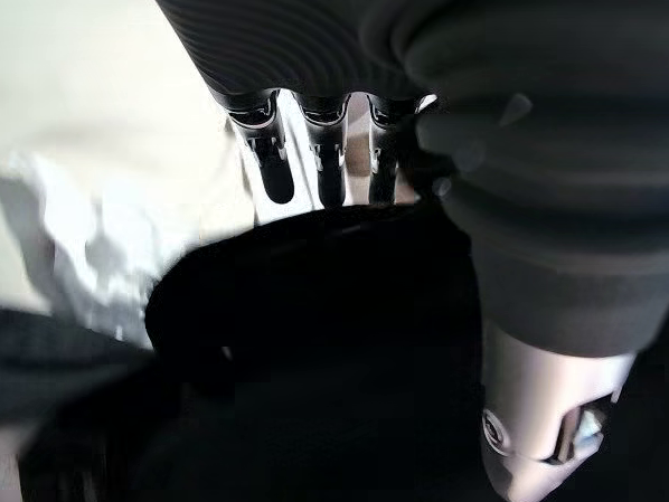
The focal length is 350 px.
what depth is the spot at pixel (599, 31) at
A) 0.8 inches B) 3.7 inches C) 0.4 inches D) 1.7 inches
D
Measure how far the spot at pixel (599, 31) and the spot at pixel (267, 36) are from each other.
A) 2.3 inches B) 5.2 inches C) 3.5 inches D) 1.6 inches
A
Which one's further back, the spot at pixel (638, 316) or the spot at pixel (338, 190)?
A) the spot at pixel (638, 316) B) the spot at pixel (338, 190)
B
Along the viewing direction, how far away is the spot at pixel (515, 37)?
A) 1.2 inches B) 0.7 inches C) 0.5 inches D) 1.9 inches
D
